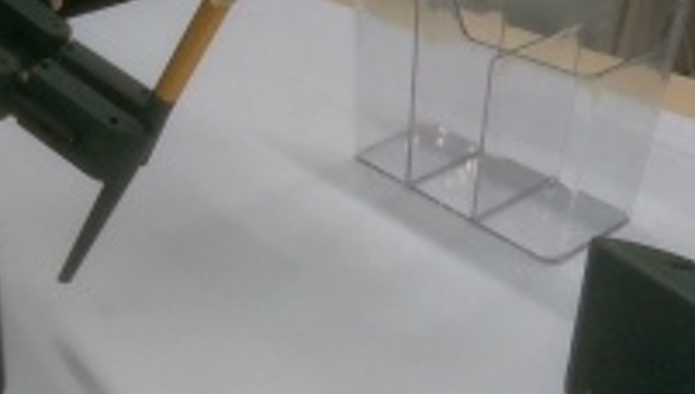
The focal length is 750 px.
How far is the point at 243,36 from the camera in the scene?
559 mm

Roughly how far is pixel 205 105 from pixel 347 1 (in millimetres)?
252

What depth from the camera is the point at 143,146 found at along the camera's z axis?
0.711 feet

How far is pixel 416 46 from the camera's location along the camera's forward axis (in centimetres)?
34.2

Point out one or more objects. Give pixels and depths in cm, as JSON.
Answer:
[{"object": "brush", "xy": [178, 81], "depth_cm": 20.2}, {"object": "box", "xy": [516, 95], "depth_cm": 31.2}]

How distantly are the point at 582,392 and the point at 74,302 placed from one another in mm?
249

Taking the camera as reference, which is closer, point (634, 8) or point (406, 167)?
point (634, 8)

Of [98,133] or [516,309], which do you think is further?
[516,309]

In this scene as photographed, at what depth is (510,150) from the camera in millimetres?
326

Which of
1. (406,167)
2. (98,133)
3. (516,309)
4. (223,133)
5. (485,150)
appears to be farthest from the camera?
(223,133)

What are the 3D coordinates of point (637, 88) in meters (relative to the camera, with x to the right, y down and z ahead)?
(0.107, -0.041, 0.309)

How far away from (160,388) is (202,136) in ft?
0.631

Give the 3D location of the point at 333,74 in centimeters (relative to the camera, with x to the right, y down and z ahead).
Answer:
(-1.1, -8.0, 50.0)

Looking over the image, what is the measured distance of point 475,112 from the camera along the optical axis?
0.331 meters

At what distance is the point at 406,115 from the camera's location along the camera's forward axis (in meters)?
0.365

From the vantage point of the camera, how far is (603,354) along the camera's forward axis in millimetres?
99

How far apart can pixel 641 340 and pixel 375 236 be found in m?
0.258

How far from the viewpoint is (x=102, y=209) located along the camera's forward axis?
23.3 cm
